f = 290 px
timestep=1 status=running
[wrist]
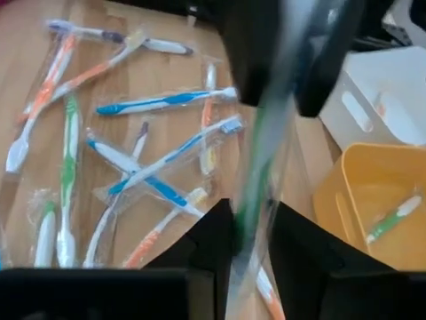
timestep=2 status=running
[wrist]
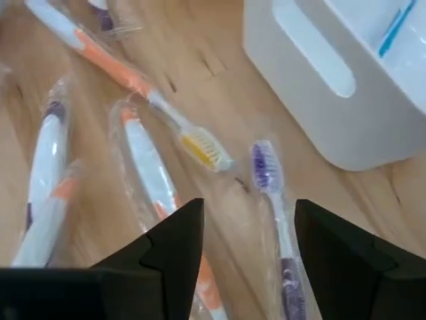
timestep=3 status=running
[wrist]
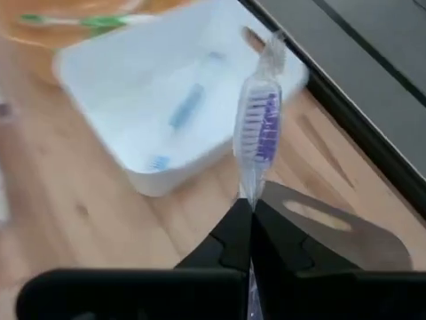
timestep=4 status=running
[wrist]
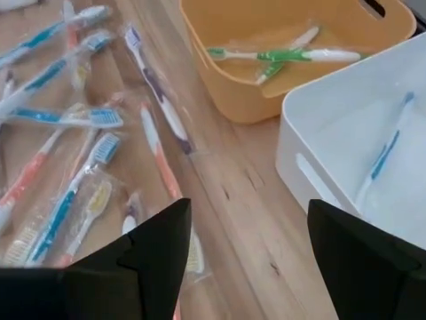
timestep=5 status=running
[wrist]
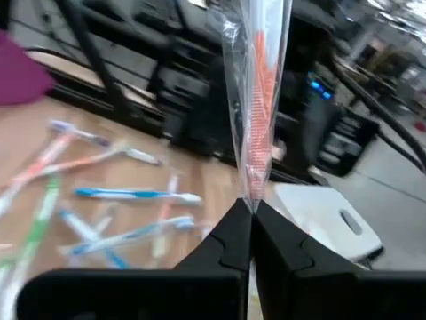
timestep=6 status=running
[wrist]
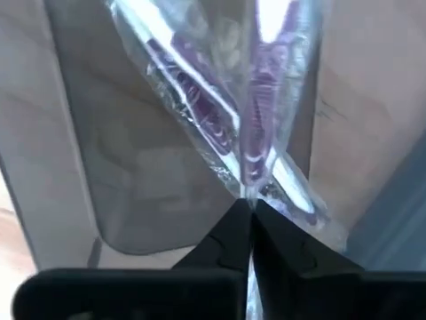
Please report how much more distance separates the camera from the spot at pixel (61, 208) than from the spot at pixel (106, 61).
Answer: Around 2.0 cm.
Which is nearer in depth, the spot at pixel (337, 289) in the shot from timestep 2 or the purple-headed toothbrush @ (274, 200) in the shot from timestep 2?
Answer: The spot at pixel (337, 289) in the shot from timestep 2.
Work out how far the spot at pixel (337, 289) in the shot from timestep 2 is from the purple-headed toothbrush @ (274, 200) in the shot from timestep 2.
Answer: Around 8.8 cm.
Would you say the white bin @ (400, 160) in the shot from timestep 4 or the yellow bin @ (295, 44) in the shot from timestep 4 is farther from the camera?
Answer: The yellow bin.
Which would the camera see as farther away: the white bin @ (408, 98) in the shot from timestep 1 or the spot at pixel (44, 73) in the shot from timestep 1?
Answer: The white bin @ (408, 98) in the shot from timestep 1.
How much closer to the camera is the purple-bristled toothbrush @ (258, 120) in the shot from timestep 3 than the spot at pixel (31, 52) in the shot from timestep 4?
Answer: 24.6 cm.
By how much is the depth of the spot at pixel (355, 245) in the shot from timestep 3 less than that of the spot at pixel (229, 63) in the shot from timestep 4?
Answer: 5.0 cm.
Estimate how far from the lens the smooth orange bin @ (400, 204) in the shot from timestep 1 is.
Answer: Around 35.9 cm.
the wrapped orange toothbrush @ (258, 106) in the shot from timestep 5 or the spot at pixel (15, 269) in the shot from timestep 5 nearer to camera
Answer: The wrapped orange toothbrush @ (258, 106) in the shot from timestep 5.
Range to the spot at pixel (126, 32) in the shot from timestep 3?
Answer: Around 26.7 cm.
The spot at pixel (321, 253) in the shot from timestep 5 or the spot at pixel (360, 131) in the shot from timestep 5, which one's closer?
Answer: The spot at pixel (321, 253) in the shot from timestep 5.
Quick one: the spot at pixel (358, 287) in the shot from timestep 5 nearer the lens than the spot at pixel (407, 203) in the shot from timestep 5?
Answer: Yes.
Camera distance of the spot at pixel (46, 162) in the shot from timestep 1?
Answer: Around 28.2 cm.
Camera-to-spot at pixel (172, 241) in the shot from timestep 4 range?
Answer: Around 8.1 cm.
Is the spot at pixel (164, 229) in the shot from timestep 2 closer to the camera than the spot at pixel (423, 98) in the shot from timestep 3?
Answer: Yes.
